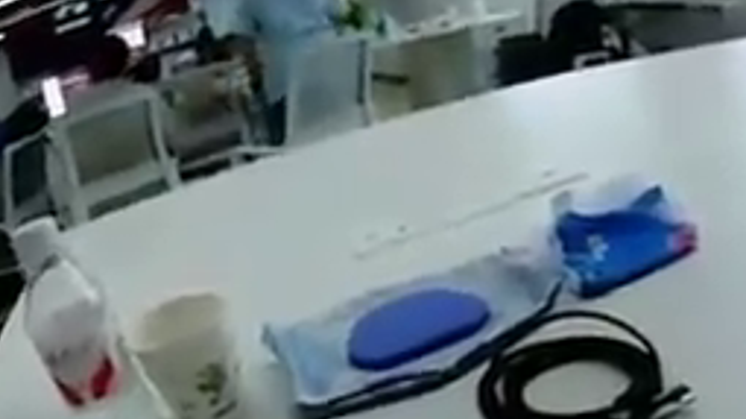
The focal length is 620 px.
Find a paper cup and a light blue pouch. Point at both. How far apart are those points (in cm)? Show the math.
Paper cup: pixel (182, 335), depth ~ 36.4 cm
Light blue pouch: pixel (522, 276), depth ~ 48.1 cm
Gap across the image ~ 22.8 cm
Depth gap = 48.1 - 36.4 = 11.7 cm
Distance = sqrt(gap across the image**2 + depth gap**2) = sqrt(22.8**2 + 11.7**2) = 25.6 cm
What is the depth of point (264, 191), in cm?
93.9
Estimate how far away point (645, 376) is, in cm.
35.4
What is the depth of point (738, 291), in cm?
43.2
